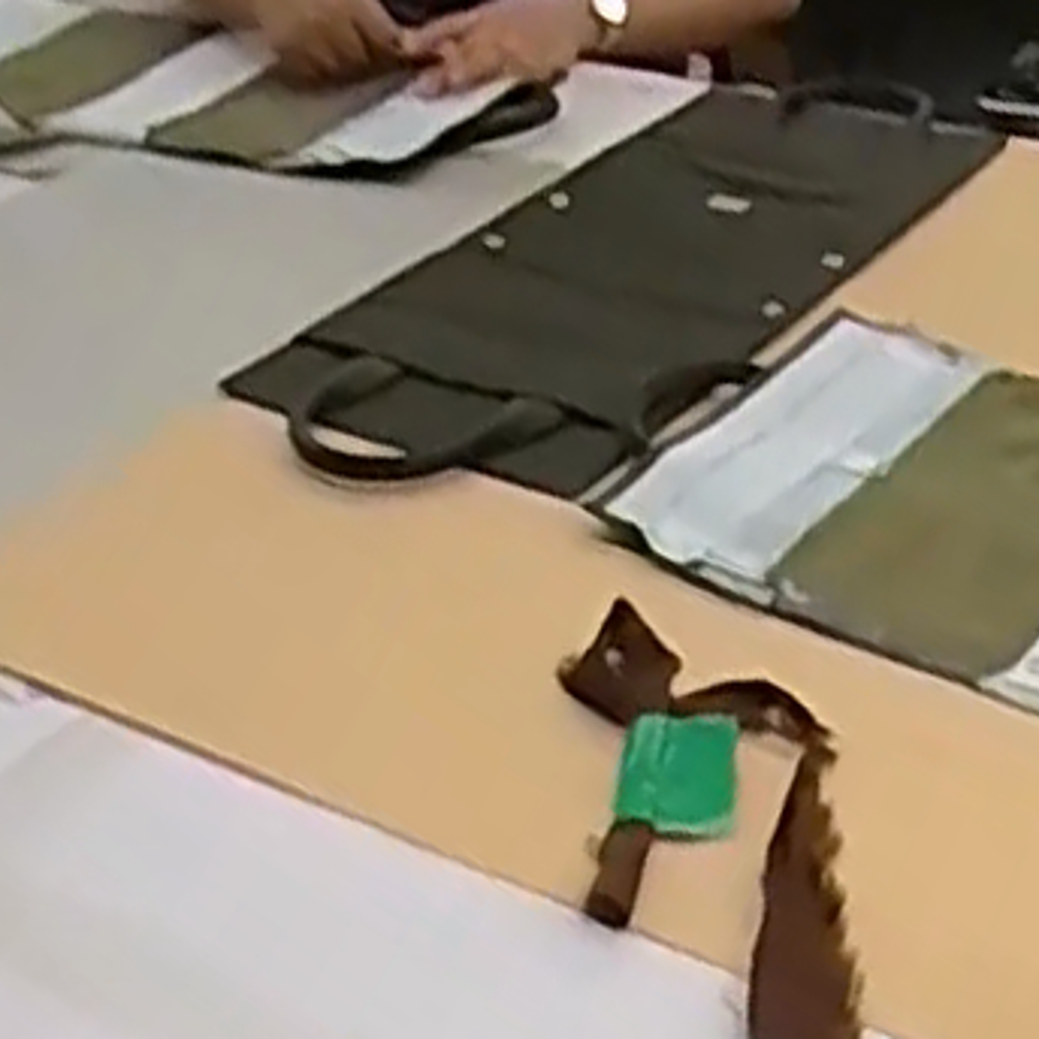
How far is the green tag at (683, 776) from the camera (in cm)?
74.5
